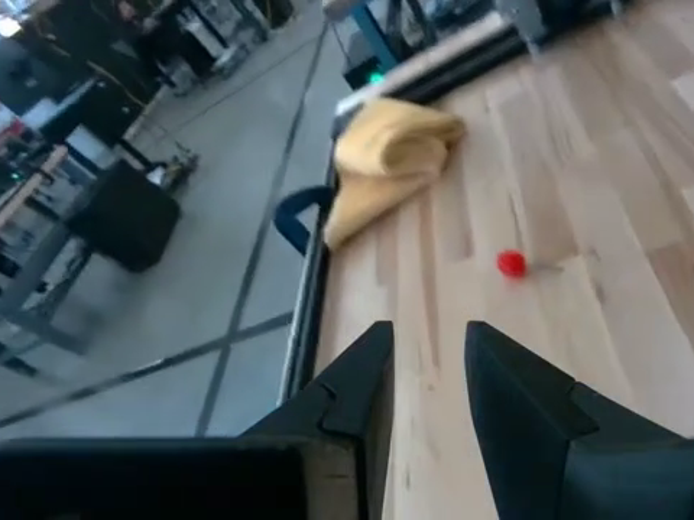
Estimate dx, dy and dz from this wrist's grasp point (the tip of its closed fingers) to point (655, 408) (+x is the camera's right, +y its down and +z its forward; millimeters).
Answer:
(165, 70, 156)

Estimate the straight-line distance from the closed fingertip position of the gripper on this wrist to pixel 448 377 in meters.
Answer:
0.28

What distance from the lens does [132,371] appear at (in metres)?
2.65

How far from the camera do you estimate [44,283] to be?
3550mm

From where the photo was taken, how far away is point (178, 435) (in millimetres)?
2033

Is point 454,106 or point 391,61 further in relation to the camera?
point 391,61

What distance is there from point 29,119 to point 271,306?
2.62 metres

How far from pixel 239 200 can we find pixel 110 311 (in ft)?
3.85

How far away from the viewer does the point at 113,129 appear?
4.01 m

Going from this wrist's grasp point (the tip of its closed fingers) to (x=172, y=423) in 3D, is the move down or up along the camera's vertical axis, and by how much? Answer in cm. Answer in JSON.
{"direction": "down", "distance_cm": 69.6}

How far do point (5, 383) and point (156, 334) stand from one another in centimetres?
174.7

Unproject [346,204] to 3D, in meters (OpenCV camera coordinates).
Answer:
(0.001, -0.069, 0.582)

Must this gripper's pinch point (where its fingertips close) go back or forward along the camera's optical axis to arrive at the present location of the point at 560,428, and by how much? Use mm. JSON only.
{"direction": "back", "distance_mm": 50}

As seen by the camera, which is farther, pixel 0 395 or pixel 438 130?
pixel 0 395

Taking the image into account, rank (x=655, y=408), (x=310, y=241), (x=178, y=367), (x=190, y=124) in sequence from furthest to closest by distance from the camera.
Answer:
(x=190, y=124), (x=178, y=367), (x=310, y=241), (x=655, y=408)

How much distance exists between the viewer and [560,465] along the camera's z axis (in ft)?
0.19

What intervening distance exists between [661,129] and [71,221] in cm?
355.0

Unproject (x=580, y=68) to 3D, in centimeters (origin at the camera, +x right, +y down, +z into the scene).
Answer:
(27.2, -22.3, 51.8)

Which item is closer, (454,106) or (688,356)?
(688,356)

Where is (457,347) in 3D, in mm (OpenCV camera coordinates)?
(93, 73, 382)

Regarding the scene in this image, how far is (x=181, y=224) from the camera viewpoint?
12.068 ft

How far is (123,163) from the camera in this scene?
351.9 centimetres

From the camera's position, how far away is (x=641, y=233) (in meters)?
0.34

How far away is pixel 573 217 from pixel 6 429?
3.74 meters

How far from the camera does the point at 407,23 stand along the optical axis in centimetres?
250.7

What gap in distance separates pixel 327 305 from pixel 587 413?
469mm

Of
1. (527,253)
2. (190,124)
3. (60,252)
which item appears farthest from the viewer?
(190,124)
